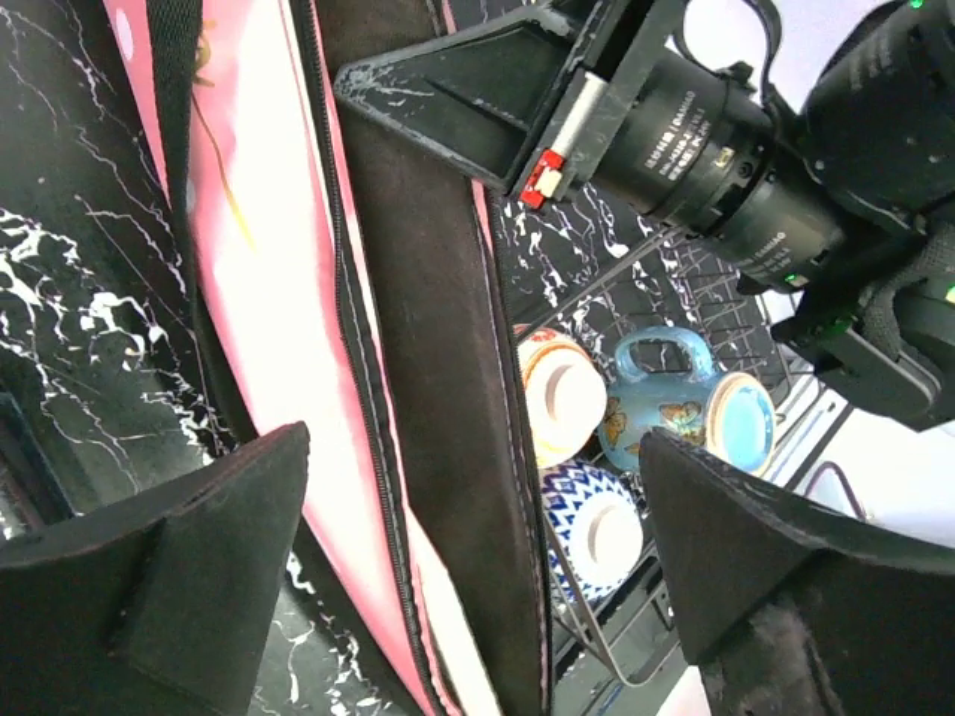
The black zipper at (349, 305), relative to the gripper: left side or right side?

Left, I think.

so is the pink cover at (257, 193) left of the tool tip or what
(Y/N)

Y

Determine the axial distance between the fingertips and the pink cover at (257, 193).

It's 12 cm.

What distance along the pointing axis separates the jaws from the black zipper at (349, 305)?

It's 10 cm.

